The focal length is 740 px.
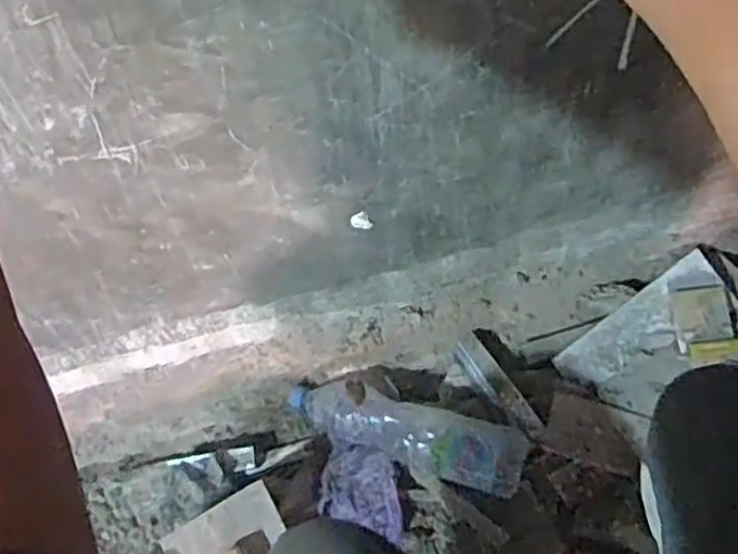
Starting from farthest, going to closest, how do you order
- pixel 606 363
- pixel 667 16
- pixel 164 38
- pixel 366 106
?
pixel 606 363 → pixel 366 106 → pixel 164 38 → pixel 667 16

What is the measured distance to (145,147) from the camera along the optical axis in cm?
59.6

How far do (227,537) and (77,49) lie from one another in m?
0.63

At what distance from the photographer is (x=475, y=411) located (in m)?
1.11

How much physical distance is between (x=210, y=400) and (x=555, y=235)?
0.52 m

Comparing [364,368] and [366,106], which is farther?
[364,368]

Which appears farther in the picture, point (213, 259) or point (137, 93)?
point (213, 259)

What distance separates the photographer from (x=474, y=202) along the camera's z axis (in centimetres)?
79.1

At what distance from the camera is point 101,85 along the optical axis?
0.54 m

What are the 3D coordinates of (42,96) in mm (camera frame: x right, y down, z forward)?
(-232, -128, 528)

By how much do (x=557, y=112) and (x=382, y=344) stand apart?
0.47 metres

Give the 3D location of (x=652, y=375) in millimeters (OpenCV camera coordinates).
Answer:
(403, 140, 1056)

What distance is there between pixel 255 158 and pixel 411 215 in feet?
0.65

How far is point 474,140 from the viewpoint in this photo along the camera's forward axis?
0.71m

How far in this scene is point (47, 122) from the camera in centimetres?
54.7

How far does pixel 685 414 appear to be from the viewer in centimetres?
62.4

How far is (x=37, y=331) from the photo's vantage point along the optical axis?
2.534ft

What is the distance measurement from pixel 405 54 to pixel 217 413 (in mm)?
659

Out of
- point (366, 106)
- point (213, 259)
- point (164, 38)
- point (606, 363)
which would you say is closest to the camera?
point (164, 38)

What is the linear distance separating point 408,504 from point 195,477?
304 millimetres

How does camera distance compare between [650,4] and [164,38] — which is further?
[164,38]

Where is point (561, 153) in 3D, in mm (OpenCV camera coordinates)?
(197, -126, 762)

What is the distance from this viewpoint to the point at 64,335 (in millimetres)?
791
